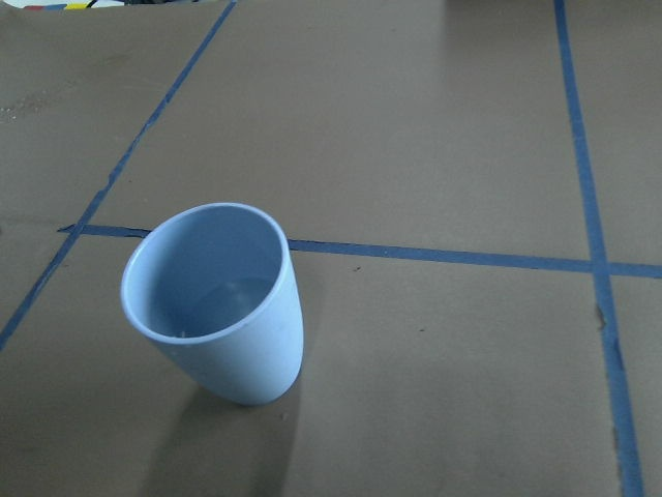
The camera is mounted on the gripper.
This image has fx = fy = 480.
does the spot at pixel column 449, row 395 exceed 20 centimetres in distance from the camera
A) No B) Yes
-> B) Yes
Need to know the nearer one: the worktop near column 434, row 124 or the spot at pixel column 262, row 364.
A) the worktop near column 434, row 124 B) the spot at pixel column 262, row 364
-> B) the spot at pixel column 262, row 364
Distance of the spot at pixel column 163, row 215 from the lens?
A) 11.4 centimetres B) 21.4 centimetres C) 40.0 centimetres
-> C) 40.0 centimetres
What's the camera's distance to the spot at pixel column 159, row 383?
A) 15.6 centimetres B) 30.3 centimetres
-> B) 30.3 centimetres
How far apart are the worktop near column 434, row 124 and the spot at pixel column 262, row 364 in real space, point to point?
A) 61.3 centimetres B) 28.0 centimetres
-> B) 28.0 centimetres
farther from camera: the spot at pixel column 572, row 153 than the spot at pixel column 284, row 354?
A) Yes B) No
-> A) Yes
